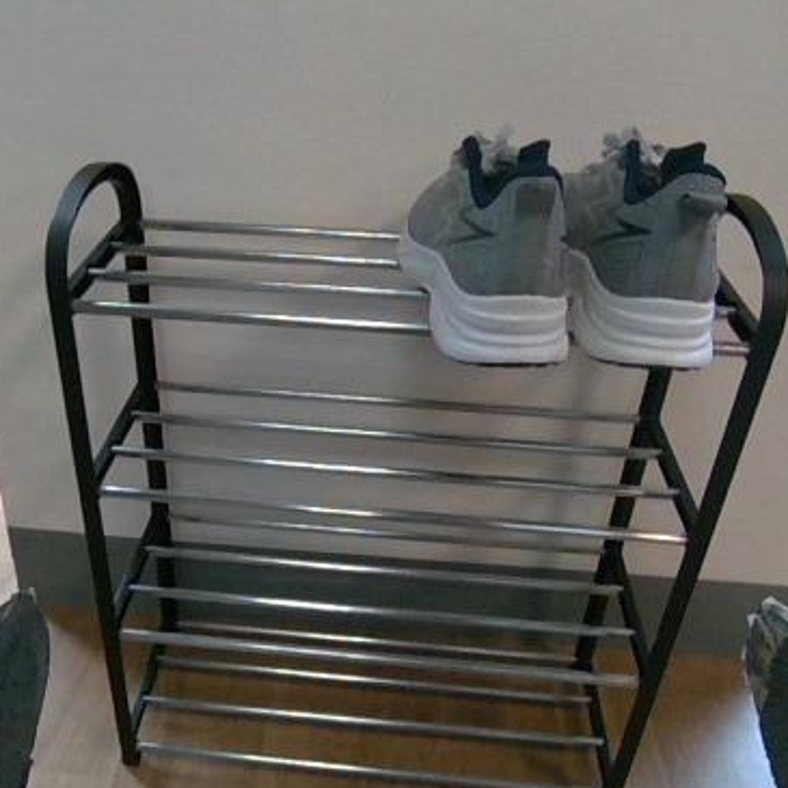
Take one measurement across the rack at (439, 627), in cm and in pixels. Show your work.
Physical size ≈ 45.8 cm
Edges: (76, 475), (723, 507)
Size in pixels = √((723 - 76)² + (507 - 475)²) = 648 px
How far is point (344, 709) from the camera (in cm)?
89.3
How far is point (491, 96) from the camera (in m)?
0.636
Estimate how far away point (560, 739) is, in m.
0.837
